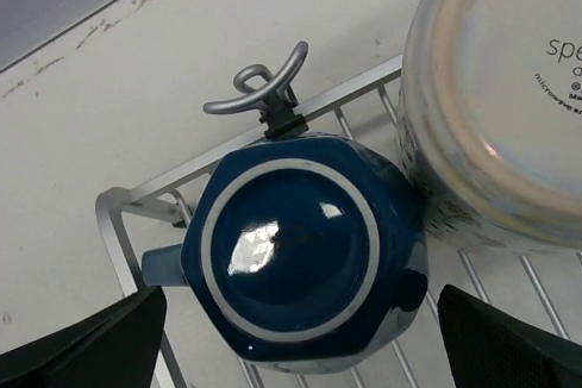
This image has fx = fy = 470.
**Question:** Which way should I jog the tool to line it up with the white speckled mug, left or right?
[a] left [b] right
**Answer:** b

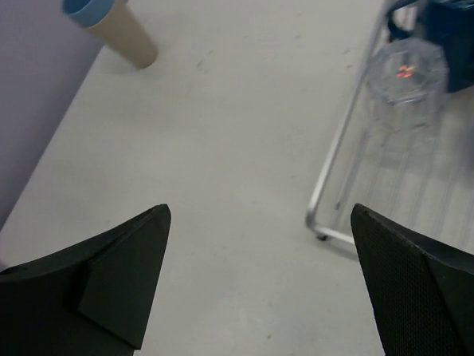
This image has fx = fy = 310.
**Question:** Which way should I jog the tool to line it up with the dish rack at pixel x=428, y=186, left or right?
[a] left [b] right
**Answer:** b

